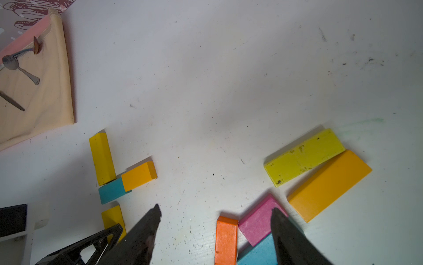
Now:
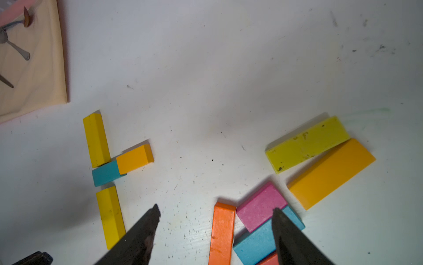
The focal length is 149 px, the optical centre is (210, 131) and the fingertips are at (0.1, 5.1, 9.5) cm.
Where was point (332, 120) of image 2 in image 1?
[326, 133]
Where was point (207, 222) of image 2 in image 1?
[211, 237]
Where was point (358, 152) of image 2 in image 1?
[354, 163]
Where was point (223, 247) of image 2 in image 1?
[227, 262]
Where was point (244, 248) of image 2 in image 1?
[248, 262]
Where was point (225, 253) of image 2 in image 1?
out of view
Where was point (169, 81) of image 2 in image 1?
[168, 99]
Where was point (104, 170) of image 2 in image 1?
[110, 188]
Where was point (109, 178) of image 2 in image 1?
[115, 195]
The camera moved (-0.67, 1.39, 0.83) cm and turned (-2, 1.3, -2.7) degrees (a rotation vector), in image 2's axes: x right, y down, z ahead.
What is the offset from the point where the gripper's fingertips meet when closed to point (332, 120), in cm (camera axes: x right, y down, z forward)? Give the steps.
In image 1: (326, 133)
Lens distortion: small, but non-square pixels can throw off triangulation
Depth by eye ≈ 17.4 cm
Right of the camera = (x - centre x) · depth / focal length = (332 - 210) · 17.4 / 149 = 14.2 cm
Down from the camera = (y - centre y) · depth / focal length = (120 - 131) · 17.4 / 149 = -1.3 cm
Offset = (right, down, depth) - fingertips = (14.2, -1.3, 17.4) - (0.1, 5.1, 9.5) = (14.1, -6.4, 7.9) cm
Would closing now pinch that exact spot? no
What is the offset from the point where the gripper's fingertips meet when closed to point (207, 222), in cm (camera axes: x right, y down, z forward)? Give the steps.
In image 1: (211, 237)
Lens distortion: small
Corrected for the turn = (211, 237) rotated by (2, -1.3, 2.7) degrees = (203, 229)
Parallax in y = 229 - 222 = 7 px, too small to triangulate
Depth by eye ≈ 21.8 cm
Right of the camera ≈ -0.4 cm
Down from the camera ≈ 12.5 cm
Offset = (right, down, depth) - fingertips = (-0.4, 12.5, 21.8) - (0.1, 5.1, 9.5) = (-0.5, 7.4, 12.3) cm
Would closing now pinch that exact spot? no
